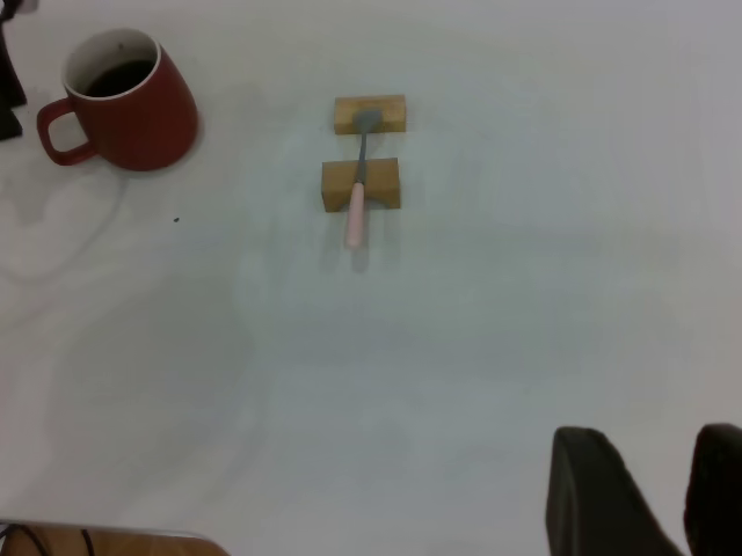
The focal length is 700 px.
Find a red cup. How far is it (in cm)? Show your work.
Location: (143, 127)
Edges: (117, 29), (117, 165)
Size in the image = 165 - 29 = 136 px
Actual size ≈ 10.7 cm
Depth = focal length × actual size / size in the image = 700 × 10.7 / 136 = 55.1 cm
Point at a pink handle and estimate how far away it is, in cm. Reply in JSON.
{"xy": [354, 232], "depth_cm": 53.3}
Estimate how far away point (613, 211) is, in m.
0.554
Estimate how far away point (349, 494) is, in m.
0.460
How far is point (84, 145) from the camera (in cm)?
60.3
